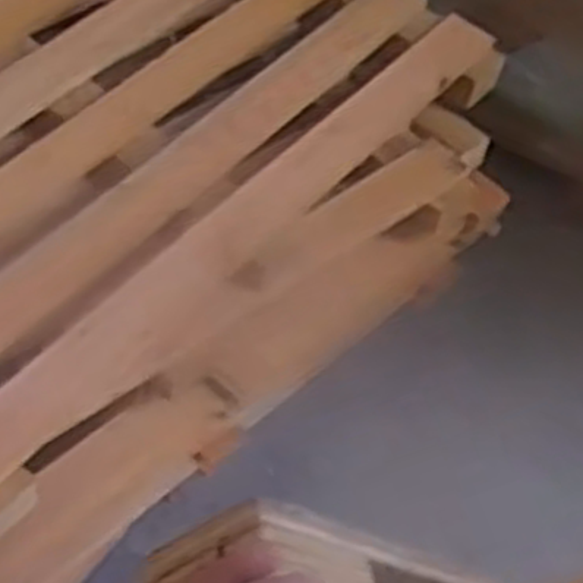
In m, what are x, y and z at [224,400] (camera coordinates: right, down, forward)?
(-0.092, 0.150, 1.484)

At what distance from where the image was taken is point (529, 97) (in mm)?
1996

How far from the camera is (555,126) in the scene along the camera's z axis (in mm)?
2036

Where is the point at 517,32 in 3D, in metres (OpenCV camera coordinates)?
(0.395, -0.451, 1.981)

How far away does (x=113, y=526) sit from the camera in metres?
1.459

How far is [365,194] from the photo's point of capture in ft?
5.137

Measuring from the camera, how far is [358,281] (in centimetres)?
161.0

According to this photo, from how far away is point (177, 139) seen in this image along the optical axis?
1494 millimetres

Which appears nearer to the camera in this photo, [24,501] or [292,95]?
[24,501]

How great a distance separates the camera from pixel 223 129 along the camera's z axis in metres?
1.523

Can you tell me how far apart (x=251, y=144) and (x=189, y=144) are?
8.7cm

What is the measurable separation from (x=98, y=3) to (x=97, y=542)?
0.812 m

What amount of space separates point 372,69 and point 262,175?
27.4cm

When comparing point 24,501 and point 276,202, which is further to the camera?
point 276,202

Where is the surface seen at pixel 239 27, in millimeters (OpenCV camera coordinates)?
(-80, -396, 1670)

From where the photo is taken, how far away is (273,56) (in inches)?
65.02

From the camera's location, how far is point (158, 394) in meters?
1.430

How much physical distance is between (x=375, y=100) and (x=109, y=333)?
0.539 m

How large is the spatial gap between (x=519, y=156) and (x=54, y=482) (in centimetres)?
113.5

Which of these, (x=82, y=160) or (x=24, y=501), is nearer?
(x=24, y=501)

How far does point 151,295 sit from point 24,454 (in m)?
0.275
